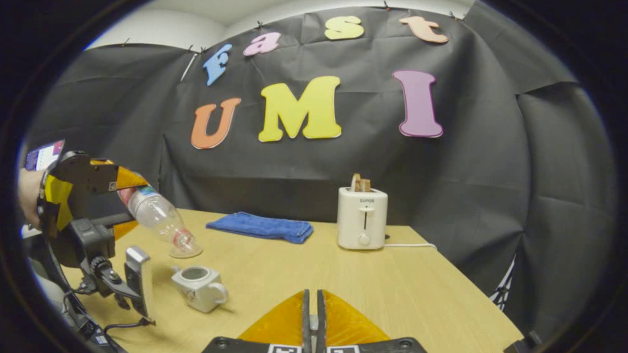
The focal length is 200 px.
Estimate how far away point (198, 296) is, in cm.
19.7
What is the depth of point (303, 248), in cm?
51.1
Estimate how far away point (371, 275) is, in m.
0.359
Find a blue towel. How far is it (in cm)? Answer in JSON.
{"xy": [240, 222], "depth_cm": 64.5}
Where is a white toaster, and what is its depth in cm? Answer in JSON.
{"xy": [362, 205], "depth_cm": 46.7}
